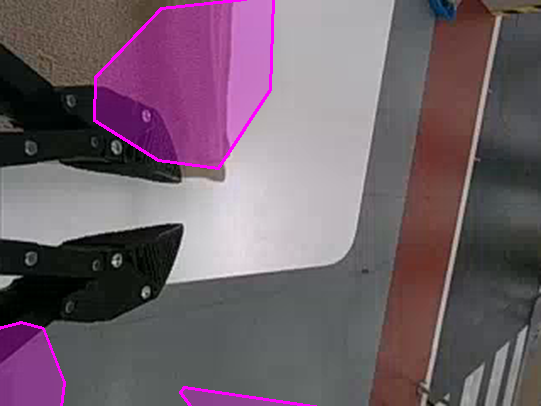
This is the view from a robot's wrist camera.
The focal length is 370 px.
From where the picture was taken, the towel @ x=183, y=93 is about 0.9 ft away.
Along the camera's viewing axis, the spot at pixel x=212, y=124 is 0.9 ft out.
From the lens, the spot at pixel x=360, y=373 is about 6.9 ft away.
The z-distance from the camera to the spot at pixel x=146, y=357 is 3.9 ft.
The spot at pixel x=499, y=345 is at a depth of 13.6 ft.
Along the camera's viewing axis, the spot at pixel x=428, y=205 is 7.5 ft out.
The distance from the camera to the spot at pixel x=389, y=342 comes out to 7.5 ft.
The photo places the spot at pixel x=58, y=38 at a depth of 0.7 ft.
